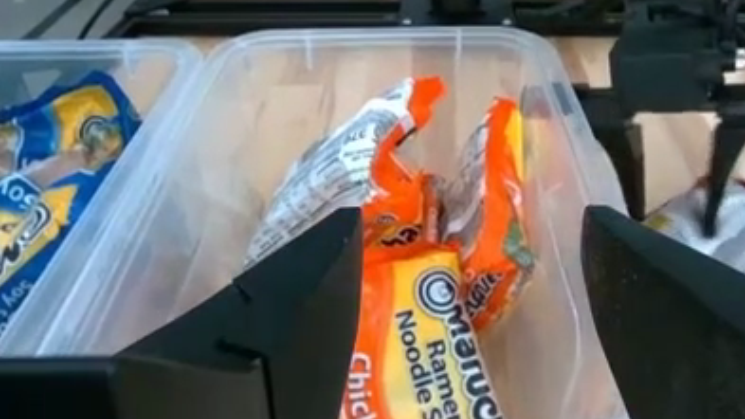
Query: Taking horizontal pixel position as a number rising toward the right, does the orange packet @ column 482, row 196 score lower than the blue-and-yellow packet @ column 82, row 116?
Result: no
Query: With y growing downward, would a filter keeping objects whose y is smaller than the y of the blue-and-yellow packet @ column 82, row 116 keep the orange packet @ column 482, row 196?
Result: no
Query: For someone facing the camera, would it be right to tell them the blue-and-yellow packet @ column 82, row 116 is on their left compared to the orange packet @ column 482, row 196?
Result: no
